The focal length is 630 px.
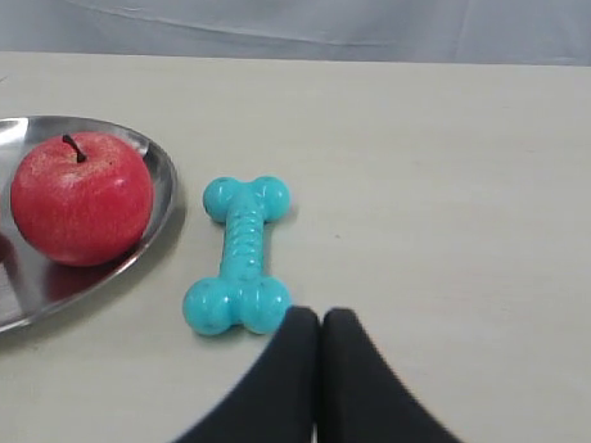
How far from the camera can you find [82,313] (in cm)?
37.9

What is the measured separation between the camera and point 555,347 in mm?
348

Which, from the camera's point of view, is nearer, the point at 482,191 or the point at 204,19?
the point at 482,191

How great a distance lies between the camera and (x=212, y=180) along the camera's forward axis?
1.465 feet

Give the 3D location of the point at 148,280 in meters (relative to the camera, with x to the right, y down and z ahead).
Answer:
(-0.092, 0.037, 0.401)

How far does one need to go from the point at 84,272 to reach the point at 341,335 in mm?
328

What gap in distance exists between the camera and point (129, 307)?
38.2cm

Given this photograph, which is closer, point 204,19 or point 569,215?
point 569,215

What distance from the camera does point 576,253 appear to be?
1.349 feet

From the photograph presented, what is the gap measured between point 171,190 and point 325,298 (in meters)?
0.146

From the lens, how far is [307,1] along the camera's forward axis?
40.28 inches

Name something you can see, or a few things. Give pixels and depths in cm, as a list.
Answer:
- bone (242, 257): 37.8 cm

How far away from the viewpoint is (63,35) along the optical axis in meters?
1.089

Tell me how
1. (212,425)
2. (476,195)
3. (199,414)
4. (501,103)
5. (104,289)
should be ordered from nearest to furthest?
(212,425)
(199,414)
(104,289)
(476,195)
(501,103)

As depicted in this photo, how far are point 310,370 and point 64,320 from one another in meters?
0.314

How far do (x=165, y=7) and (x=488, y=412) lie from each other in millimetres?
916

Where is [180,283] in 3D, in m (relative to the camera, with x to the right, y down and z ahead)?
(-0.072, 0.038, 0.398)

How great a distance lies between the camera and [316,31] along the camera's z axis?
1.051 metres
